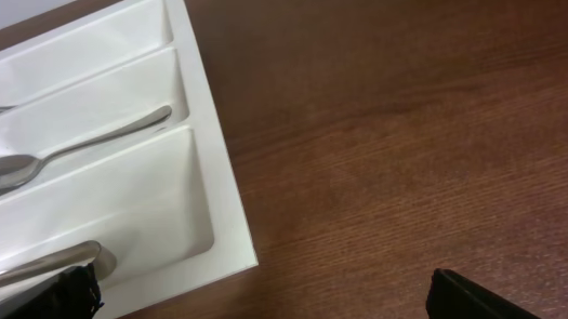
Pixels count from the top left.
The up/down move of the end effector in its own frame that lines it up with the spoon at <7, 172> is 6.9 cm down.
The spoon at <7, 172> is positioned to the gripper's left.
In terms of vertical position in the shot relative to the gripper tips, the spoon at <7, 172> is further up.
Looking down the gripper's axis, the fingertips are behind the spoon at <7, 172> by 20.0 cm.
